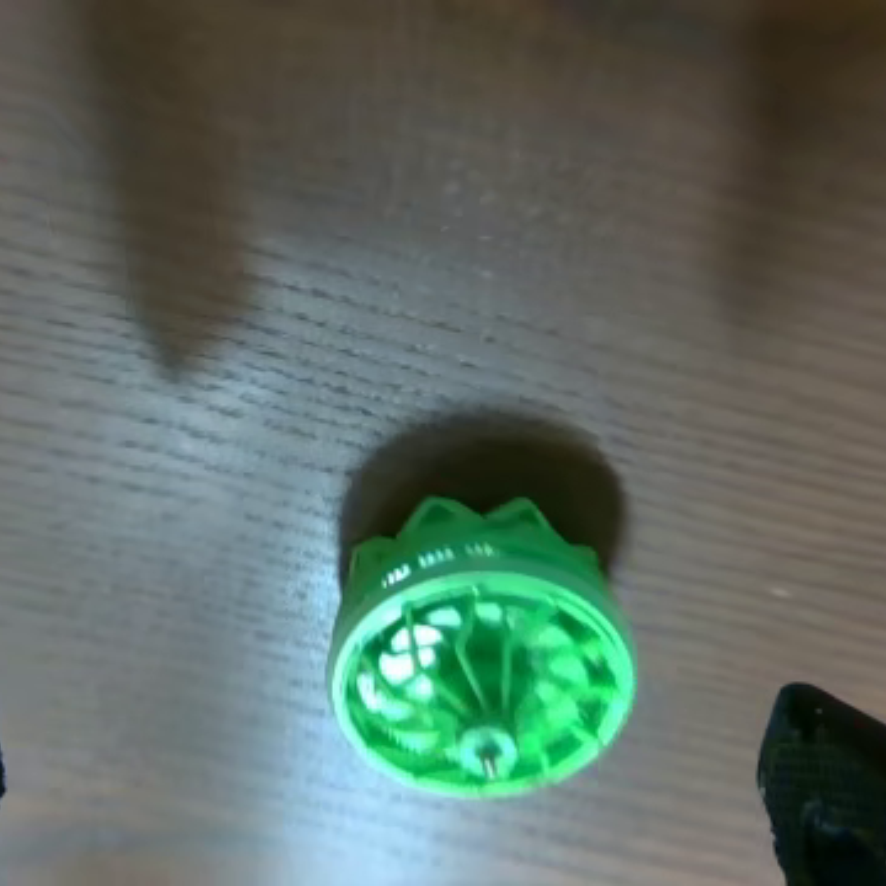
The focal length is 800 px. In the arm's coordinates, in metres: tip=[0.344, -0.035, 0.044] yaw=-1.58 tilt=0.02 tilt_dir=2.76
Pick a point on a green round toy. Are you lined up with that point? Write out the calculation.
Green round toy: at (478, 650)
Going straight down, the gripper lands at: (364, 492)
Offset right in the picture ≈ 0.018 m
Offset up in the picture ≈ -0.014 m
Picture right, in the arm's axes = (cos(yaw), sin(yaw)) = (cos(-1.58), sin(-1.58)) = (-0.009, -1.000)
Picture up, in the arm's axes = (-sin(yaw), cos(yaw)) = (1.000, -0.009)
Move = offset right * picture right + offset up * picture up = 0.018 * (-0.009, -1.000) + (-0.014) * (1.000, -0.009) = (-0.014, -0.018) m
Target = tip + move = (0.344, -0.035) + (-0.014, -0.018) = (0.330, -0.053) m
Distance to move = sqrt((-0.014)^2 + (-0.018)^2) = 0.023 m
Lined up (within 0.02 m)? 0.023 >= 0.02, so no
